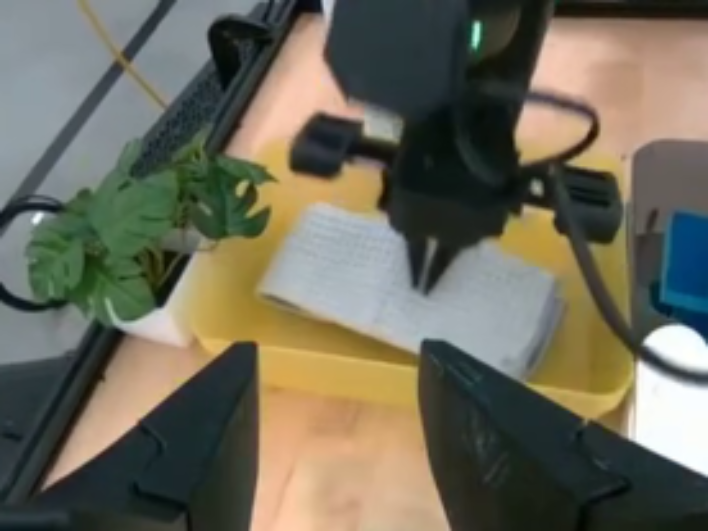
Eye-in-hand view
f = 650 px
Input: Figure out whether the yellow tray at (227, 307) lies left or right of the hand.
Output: Left.
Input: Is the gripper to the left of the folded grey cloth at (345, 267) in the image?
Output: Yes.
